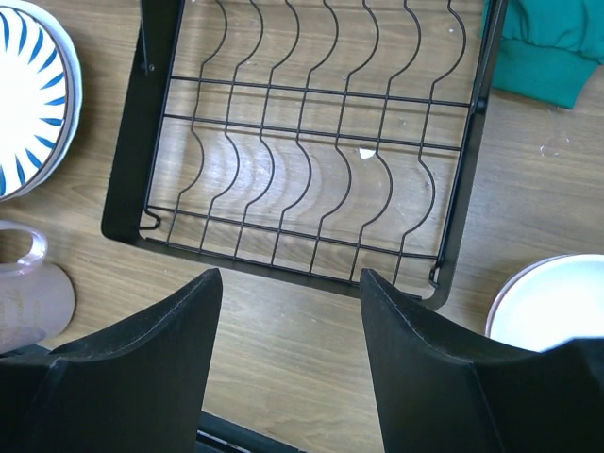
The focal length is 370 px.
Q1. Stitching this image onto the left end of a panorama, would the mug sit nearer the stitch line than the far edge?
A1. no

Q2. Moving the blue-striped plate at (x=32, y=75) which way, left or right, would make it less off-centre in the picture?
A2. right

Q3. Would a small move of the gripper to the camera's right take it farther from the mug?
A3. yes

